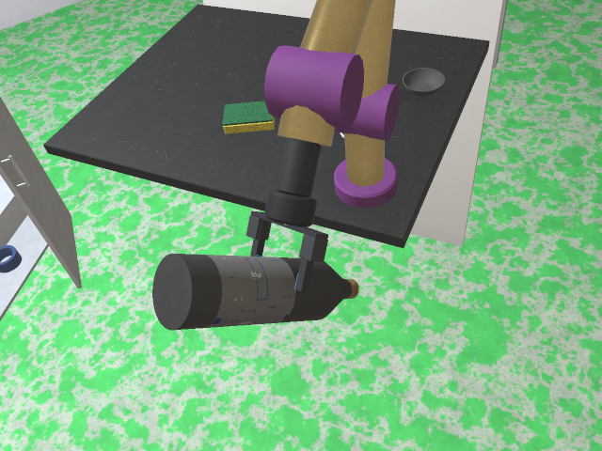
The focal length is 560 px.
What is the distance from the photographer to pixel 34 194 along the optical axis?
1906 mm

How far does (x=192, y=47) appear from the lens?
1.528m

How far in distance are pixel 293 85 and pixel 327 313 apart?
31.0 centimetres

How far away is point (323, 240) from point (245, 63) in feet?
2.902

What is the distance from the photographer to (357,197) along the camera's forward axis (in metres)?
1.036

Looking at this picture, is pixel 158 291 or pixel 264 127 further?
pixel 264 127

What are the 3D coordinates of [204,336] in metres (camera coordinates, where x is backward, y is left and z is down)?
(-1.898, 0.326, 0.377)

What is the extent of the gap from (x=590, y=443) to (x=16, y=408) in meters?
1.721

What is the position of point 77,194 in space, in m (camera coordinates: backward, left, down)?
(-2.461, 0.979, -0.138)

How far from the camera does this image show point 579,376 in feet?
5.468

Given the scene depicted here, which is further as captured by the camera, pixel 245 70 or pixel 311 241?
pixel 245 70

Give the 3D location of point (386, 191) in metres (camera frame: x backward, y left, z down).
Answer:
(-1.036, -0.157, -0.063)

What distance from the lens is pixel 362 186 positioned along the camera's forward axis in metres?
1.046

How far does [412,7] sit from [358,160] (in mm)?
675

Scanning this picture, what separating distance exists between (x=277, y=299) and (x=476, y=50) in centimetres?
96.7

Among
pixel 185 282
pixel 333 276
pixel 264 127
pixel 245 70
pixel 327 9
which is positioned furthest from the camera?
pixel 245 70

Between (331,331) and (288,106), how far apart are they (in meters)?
1.270

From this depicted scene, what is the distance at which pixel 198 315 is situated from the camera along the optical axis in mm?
628

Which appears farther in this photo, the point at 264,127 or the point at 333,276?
the point at 264,127

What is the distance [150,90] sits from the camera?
140.6 cm

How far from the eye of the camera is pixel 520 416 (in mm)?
1605

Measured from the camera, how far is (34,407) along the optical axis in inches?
70.45

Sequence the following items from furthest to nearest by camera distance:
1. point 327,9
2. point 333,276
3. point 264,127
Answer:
point 264,127 > point 333,276 > point 327,9
